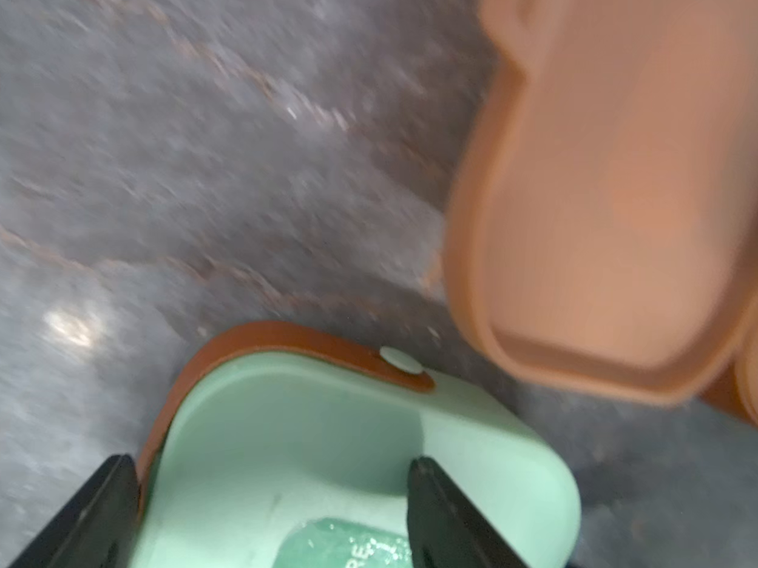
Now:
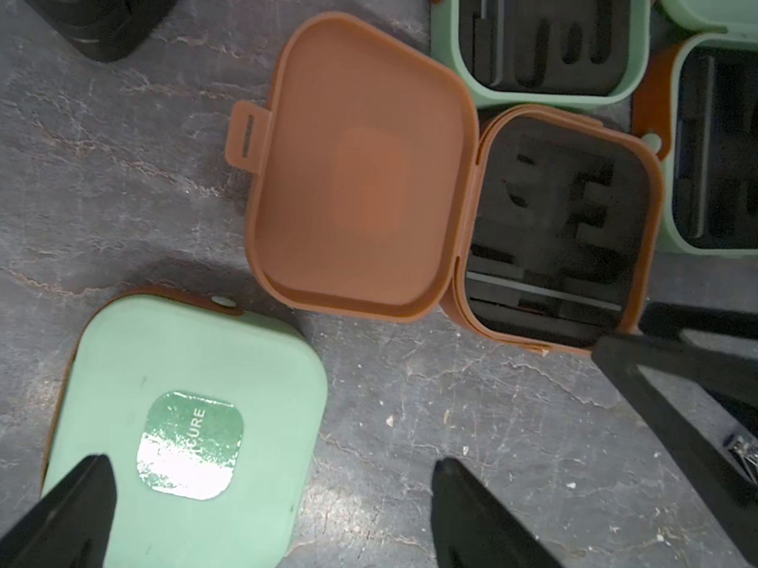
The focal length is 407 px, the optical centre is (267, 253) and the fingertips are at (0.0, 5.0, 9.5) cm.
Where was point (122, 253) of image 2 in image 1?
[169, 208]
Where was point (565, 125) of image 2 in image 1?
out of view
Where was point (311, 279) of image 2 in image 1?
[540, 319]
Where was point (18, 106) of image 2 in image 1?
out of view
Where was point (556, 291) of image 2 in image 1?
out of view
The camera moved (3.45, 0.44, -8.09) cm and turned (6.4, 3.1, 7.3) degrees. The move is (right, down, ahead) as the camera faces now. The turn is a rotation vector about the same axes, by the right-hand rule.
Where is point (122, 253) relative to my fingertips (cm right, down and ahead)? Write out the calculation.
In image 1: (169, 208)
Lens distortion: small
Without the rotation = (169, 208) rotated by (-6.4, -3.1, -7.3) degrees = (144, 268)
Shift in x = 144 - 122 = 22 px
Pixels from centre = 144 - 267 = -123 px
Depth = (focal length × move right - pixels from centre × move ahead) / shift = (407 × 3.45 - (-123) × (-8.09)) / 22 = (1404.15 - 995.07) / 22 = 409.08 / 22 = 18.6 cm
Right of the camera = (x - centre x) × depth / focal length = (122 - 267) × 18.6 / 407 = -6.6 cm
Down from the camera = (y - centre y) × depth / focal length = (253 - 253) × 18.6 / 407 = 0.0 cm
Offset = (right, down, depth) - fingertips = (-6.6, 0.0, 18.6) - (0.0, 5.0, 9.5) = (-6.6, -5.0, 9.1) cm
If I closed now, would that point be between the fingertips? no
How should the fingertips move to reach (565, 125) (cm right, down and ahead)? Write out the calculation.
In image 1: out of view, so can't triangulate
Depth ≈ 20.0 cm
Right of the camera ≈ 14.7 cm
Down from the camera ≈ -5.9 cm
Offset = (right, down, depth) - fingertips = (14.7, -5.9, 20.0) - (0.0, 5.0, 9.5) = (14.7, -10.9, 10.5) cm
If I closed now, would that point be between the fingertips? no
